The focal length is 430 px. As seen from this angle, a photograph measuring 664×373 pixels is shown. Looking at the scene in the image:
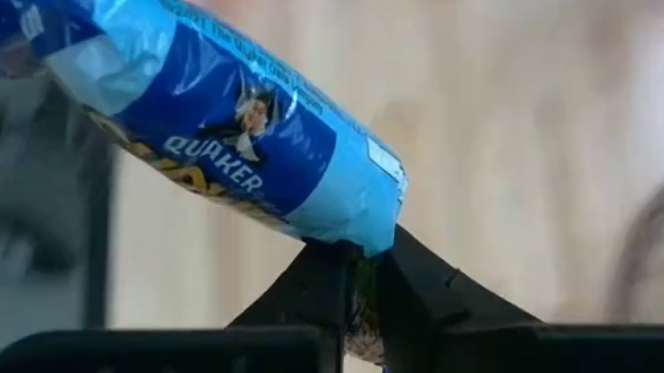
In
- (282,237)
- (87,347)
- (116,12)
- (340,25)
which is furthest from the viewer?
(340,25)

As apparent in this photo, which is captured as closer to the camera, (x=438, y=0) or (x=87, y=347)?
(x=87, y=347)

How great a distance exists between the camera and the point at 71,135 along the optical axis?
316mm

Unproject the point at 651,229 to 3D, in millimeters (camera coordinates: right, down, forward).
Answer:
(222, 30, 300)

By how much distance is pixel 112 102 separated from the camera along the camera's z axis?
0.208ft

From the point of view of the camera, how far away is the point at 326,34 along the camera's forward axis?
0.326 meters

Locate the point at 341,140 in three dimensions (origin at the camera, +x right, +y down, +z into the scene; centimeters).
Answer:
(0.2, -0.9, 8.2)

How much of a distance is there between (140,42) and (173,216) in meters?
0.263

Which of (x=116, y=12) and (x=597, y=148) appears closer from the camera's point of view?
(x=116, y=12)

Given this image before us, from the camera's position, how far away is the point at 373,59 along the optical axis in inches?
12.72

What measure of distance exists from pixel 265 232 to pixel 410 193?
10.7cm

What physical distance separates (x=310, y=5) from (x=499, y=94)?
6.32 inches

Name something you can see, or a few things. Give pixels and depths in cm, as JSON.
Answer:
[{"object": "bright blue granola bar", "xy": [210, 104], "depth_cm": 6.7}]

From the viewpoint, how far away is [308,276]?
2.94 inches

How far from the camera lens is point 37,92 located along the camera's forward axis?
1.052 feet

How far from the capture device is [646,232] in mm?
301

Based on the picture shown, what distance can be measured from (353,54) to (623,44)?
20.7cm

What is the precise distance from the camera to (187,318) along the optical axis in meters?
0.297
